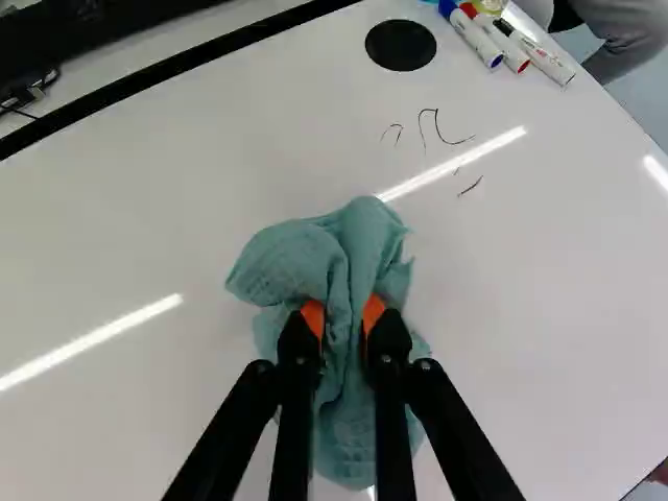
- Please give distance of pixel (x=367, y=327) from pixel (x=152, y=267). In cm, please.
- 23.5 centimeters
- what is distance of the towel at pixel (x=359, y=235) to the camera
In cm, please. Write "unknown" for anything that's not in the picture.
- 13.5 centimeters
